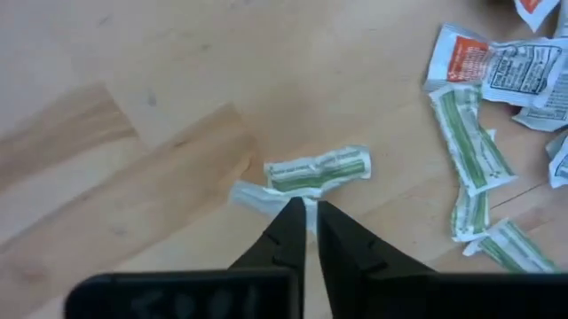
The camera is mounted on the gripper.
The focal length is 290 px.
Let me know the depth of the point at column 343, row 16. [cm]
13.2 cm.
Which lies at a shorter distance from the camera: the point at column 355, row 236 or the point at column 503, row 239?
The point at column 355, row 236.
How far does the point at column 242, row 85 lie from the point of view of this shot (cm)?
13.8 cm.
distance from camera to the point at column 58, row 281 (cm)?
16.1 cm.
